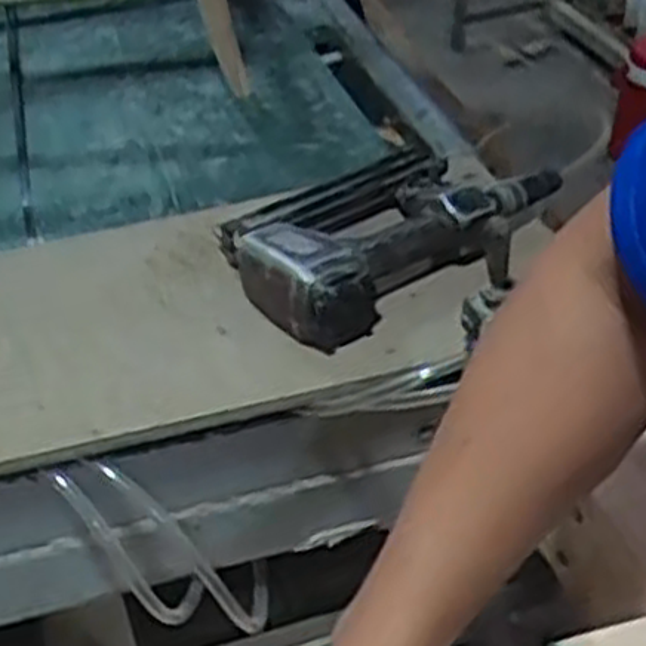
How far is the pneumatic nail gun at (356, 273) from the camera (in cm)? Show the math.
Edges: (219, 225), (560, 189)
True size ≈ 27.8 cm
Size in pixels = sqrt((560 - 219)^2 + (225 - 189)^2) = 343 px
Focal length ≈ 1040 px
Depth = focal length * true size / size in pixels = 1040 * 27.8 / 343 = 84.3 cm
